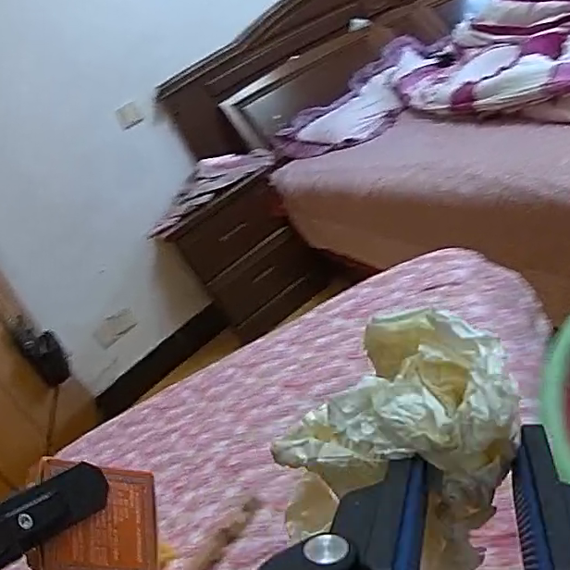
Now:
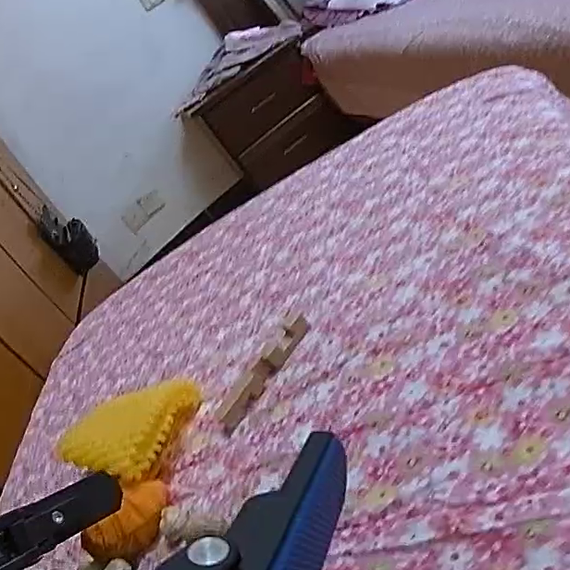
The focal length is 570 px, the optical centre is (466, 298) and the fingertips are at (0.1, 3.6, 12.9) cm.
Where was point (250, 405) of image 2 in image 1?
[211, 568]
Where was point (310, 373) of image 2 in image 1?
[263, 545]
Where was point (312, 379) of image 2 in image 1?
[265, 551]
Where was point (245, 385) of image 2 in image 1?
[208, 550]
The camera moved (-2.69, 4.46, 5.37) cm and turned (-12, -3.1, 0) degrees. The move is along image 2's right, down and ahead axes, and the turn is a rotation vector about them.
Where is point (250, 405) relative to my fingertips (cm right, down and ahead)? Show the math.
In image 1: (211, 568)
Lens distortion: too large to triangulate
Depth by eye ≈ 29.1 cm
Right of the camera ≈ -11.8 cm
Down from the camera ≈ 5.8 cm
Offset = (right, down, depth) - fingertips = (-11.8, 5.8, 29.1) - (0.1, 3.6, 12.9) = (-11.9, 2.2, 16.2) cm
Is that point where the fingertips would close? no
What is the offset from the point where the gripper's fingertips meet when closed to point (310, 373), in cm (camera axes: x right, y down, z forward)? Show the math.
In image 1: (263, 545)
Lens distortion: too large to triangulate
Depth by eye ≈ 28.4 cm
Right of the camera ≈ -8.1 cm
Down from the camera ≈ 3.9 cm
Offset = (right, down, depth) - fingertips = (-8.1, 3.9, 28.4) - (0.1, 3.6, 12.9) = (-8.2, 0.3, 15.5) cm
Is that point where the fingertips would close? no
